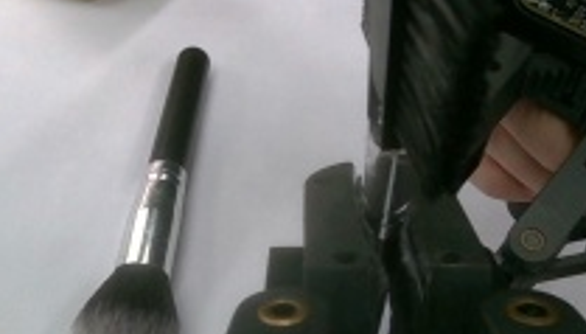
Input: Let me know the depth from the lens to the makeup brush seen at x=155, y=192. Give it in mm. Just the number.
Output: 241
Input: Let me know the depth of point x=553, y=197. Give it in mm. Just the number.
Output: 127
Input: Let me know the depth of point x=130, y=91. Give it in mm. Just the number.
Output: 293
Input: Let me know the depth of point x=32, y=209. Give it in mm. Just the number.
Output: 243
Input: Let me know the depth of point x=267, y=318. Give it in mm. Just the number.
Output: 71
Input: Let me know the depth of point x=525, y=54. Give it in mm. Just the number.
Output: 151
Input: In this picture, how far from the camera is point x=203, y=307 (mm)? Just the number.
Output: 233
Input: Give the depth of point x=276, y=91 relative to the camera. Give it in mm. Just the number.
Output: 315
